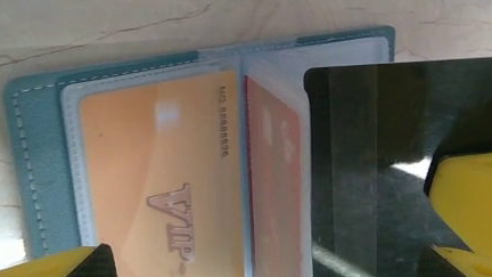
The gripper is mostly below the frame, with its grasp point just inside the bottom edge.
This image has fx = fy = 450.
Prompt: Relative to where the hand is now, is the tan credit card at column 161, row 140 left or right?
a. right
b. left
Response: b

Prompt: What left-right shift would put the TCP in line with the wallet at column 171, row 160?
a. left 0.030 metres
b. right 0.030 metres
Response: a

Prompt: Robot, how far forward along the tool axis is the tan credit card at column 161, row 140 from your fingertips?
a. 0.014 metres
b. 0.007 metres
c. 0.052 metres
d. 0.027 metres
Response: c

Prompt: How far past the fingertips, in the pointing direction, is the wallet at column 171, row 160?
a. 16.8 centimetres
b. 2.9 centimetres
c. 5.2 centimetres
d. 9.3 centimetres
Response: c

